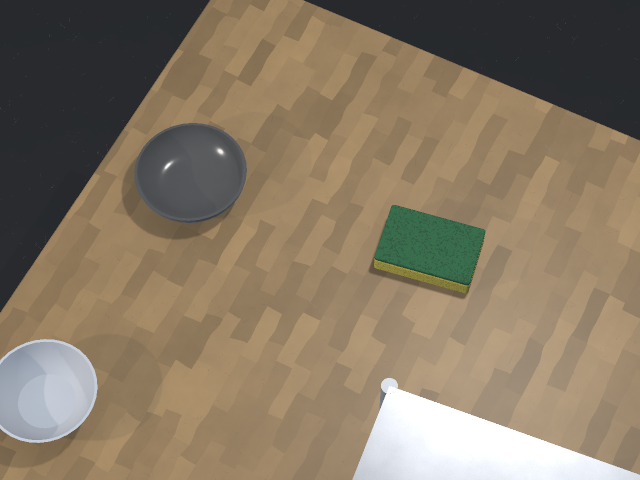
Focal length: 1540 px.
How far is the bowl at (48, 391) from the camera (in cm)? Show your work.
Physical size ≈ 11.3 cm
Opposite edges: (48, 339), (48, 441)
Apparent size = 441 - 339 = 102 px
Depth = focal length × physical size / apparent size = 1540 × 11.3 / 102 = 170.6 cm
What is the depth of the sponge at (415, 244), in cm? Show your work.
Physical size ≈ 11.3 cm
Opposite edges: (381, 235), (477, 262)
Apparent size = √((477 - 381)² + (262 - 235)²) = 100 px
Depth = focal length × physical size / apparent size = 1540 × 11.3 / 100 = 174.0 cm
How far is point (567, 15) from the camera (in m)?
2.979
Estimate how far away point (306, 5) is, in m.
1.923
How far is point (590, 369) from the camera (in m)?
1.693
